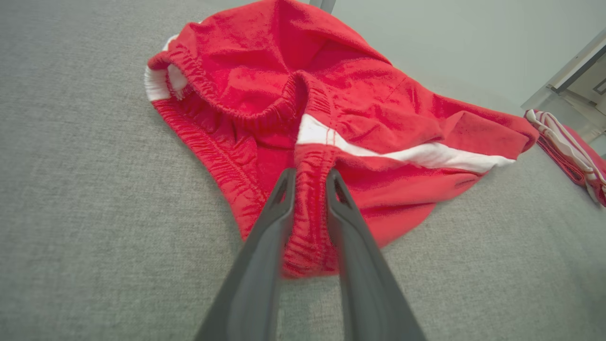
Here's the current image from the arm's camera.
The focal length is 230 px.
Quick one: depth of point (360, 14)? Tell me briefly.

Roughly 64 cm from the viewpoint.

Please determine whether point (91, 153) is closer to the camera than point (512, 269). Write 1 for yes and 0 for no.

1

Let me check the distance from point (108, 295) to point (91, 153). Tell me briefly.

~7 cm

